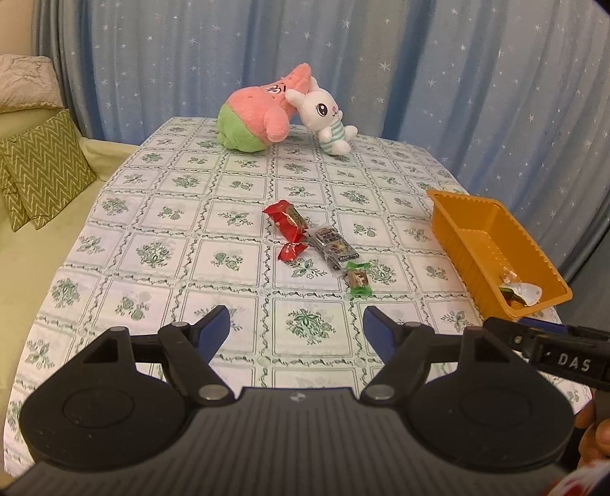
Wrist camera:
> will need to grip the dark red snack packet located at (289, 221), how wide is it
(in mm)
about 35 mm
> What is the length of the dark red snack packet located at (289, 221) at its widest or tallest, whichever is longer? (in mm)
about 59 mm
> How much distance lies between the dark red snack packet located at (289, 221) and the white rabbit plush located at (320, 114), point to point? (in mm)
about 294 mm
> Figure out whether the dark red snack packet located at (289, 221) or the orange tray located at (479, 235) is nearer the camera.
the dark red snack packet
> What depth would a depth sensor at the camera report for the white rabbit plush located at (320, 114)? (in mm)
about 548 mm
